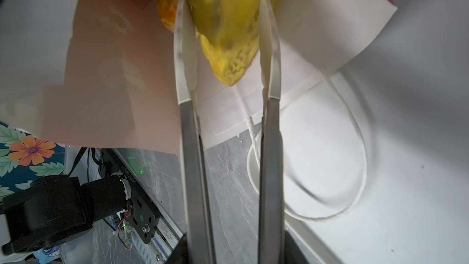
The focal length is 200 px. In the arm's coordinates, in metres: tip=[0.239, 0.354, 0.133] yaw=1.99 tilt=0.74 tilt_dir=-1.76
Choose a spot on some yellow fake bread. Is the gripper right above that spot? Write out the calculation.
Yellow fake bread: at (229, 39)
Where the gripper would land: (307, 176)
Offset right in the picture ≈ -0.027 m
Offset up in the picture ≈ 0.100 m
Picture right, in the arm's axes = (cos(yaw), sin(yaw)) = (cos(1.99), sin(1.99)) = (-0.407, 0.913)
Picture up, in the arm's axes = (-sin(yaw), cos(yaw)) = (-0.913, -0.407)
Move = offset right * picture right + offset up * picture up = -0.027 * (-0.407, 0.913) + 0.100 * (-0.913, -0.407) = (-0.080, -0.065) m
New position = tip + move = (0.239, 0.354) + (-0.080, -0.065) = (0.159, 0.289) m
Length of the move = sqrt((-0.080)^2 + (-0.065)^2) = 0.103 m
Lined up (within 0.02 m)? 0.103 >= 0.02, so no
